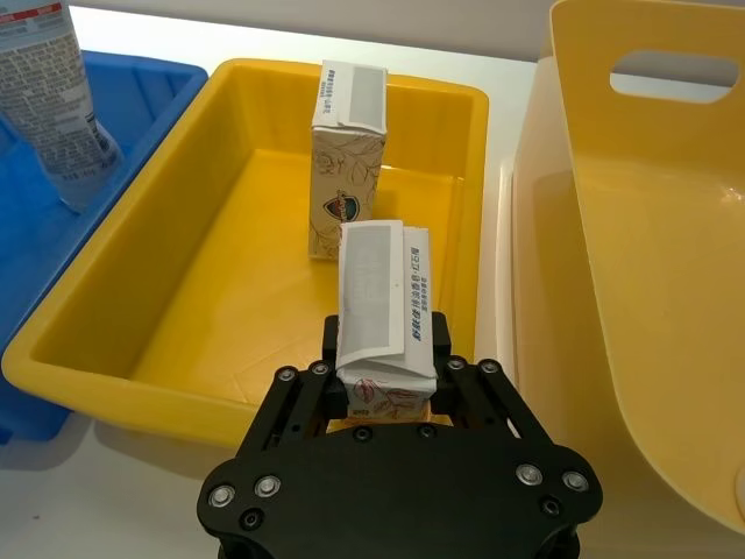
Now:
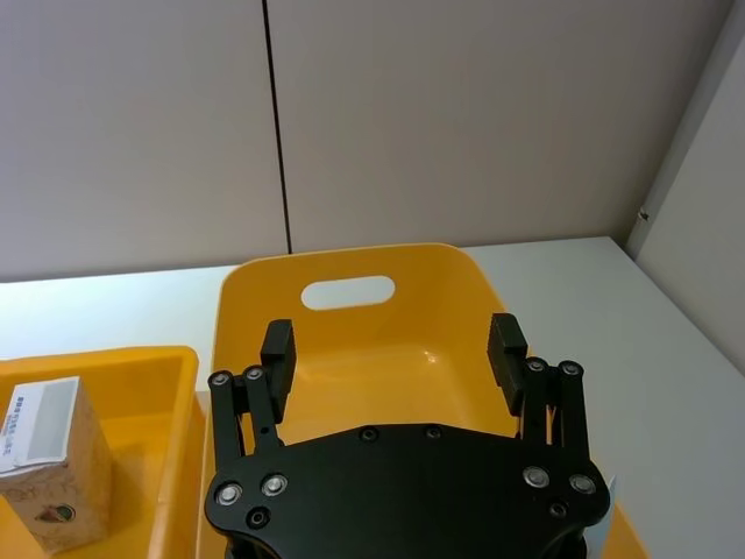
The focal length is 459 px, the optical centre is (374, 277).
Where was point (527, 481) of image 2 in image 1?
on the gripper
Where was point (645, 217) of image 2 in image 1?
out of view
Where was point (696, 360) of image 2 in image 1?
out of view
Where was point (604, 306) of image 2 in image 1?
out of view
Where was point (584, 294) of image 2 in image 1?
out of view
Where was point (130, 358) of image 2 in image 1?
[415, 86]
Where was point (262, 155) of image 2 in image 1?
out of view
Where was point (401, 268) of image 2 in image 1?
out of view
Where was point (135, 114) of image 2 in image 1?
out of view
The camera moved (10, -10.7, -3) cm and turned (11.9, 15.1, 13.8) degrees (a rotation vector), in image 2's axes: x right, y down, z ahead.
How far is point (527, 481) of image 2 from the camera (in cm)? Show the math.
Match in image 1: it moves with the camera, so can't triangulate
Estimated depth ~ 10.6 cm
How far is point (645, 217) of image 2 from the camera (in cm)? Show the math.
Match in image 1: out of view, so can't triangulate
Estimated depth ~ 50.3 cm
